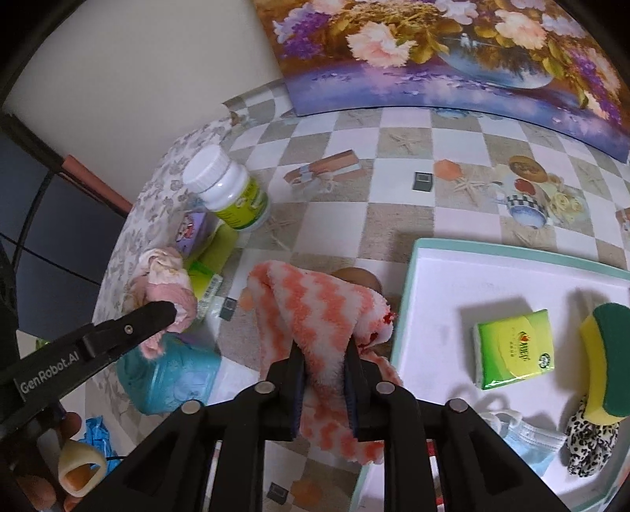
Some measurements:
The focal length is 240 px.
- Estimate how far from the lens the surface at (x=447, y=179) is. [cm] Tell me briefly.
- 20.7 cm.
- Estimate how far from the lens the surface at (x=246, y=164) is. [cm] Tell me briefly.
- 33.5 cm.
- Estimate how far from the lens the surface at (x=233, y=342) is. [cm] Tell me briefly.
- 23.5 cm.
